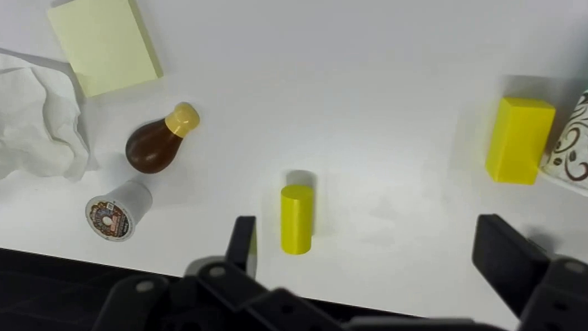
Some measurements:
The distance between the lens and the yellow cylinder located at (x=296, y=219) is 36 centimeters.
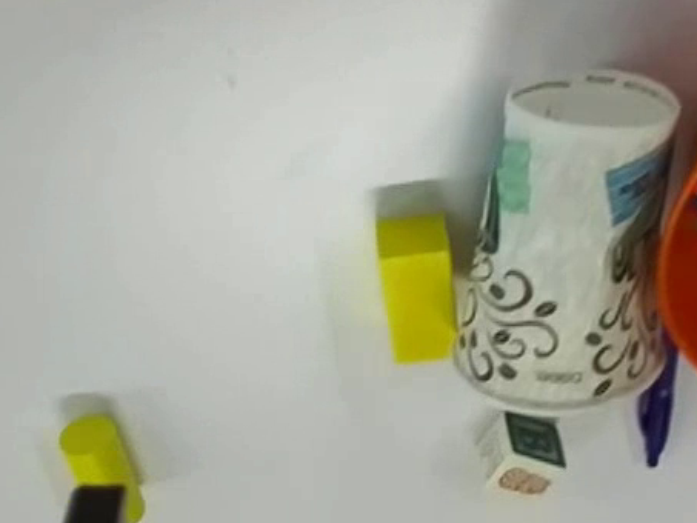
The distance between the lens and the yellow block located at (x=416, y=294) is 49 centimeters.
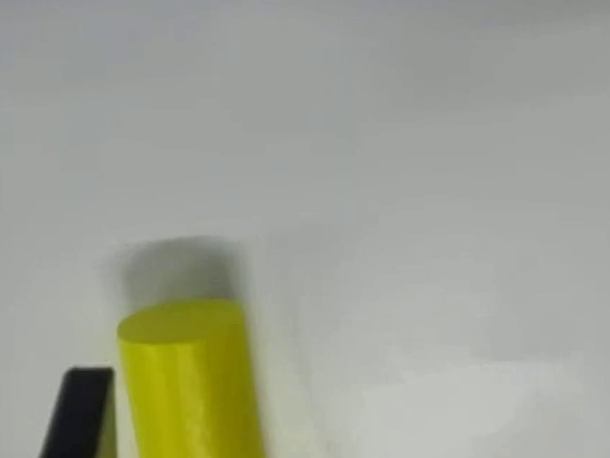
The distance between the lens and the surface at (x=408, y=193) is 24 centimeters.
